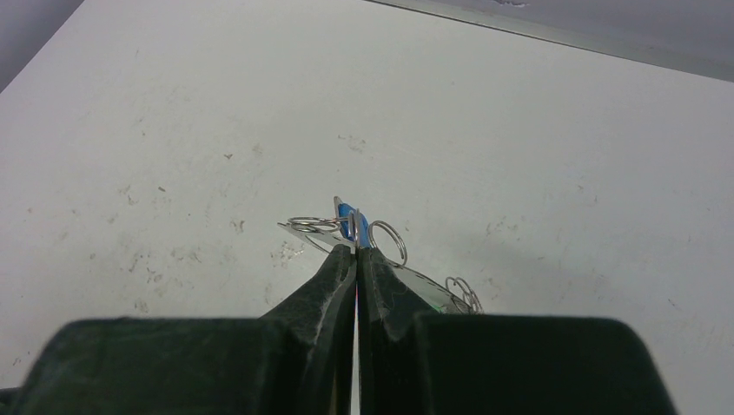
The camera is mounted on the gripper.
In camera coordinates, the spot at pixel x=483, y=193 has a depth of 384mm.
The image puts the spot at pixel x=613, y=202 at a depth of 357mm.
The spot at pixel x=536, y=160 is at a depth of 387mm.
